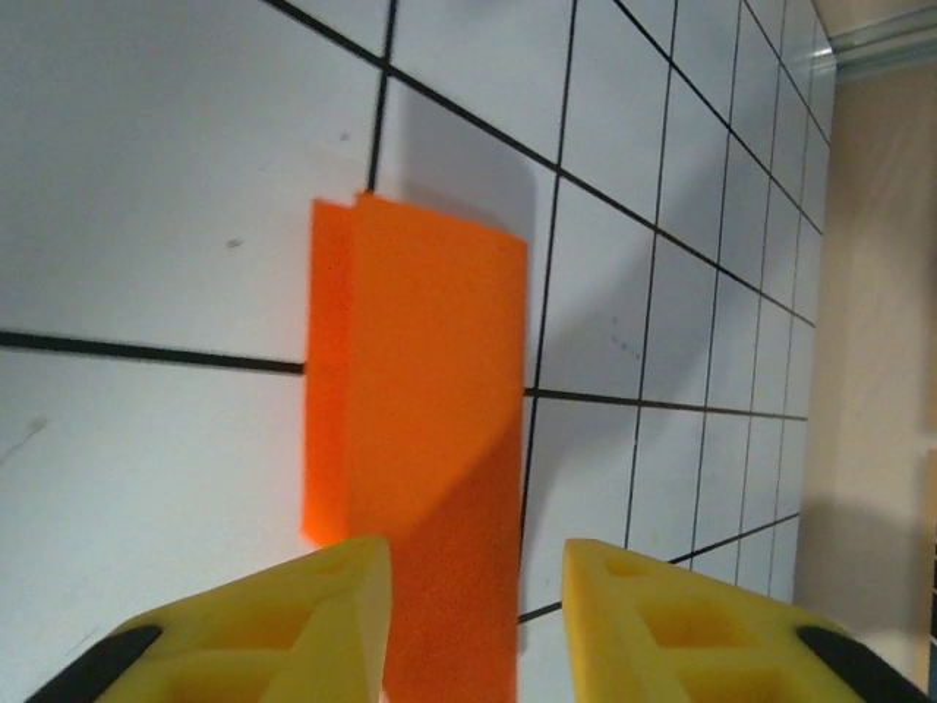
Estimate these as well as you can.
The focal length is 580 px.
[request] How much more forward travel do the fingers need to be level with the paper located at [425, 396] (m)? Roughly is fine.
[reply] 0.10
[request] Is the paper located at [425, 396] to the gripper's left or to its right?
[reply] left
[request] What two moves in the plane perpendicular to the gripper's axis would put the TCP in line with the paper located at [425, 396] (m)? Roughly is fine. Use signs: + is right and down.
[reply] -0.02, 0.03
